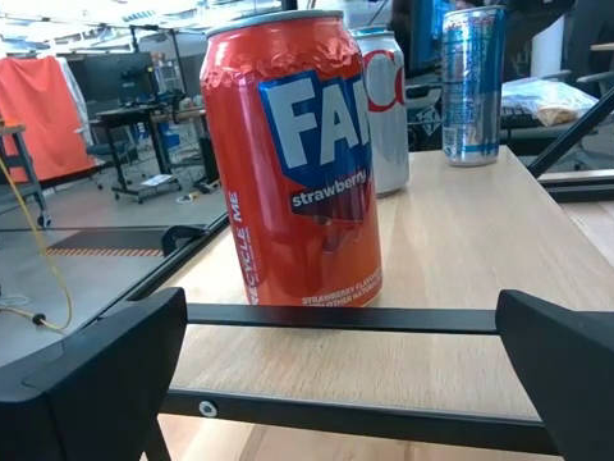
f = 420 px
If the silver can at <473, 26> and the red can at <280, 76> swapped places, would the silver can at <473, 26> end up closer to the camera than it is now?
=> yes
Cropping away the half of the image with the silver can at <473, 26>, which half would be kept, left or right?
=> left
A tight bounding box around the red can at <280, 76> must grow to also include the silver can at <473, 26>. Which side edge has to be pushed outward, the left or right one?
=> right
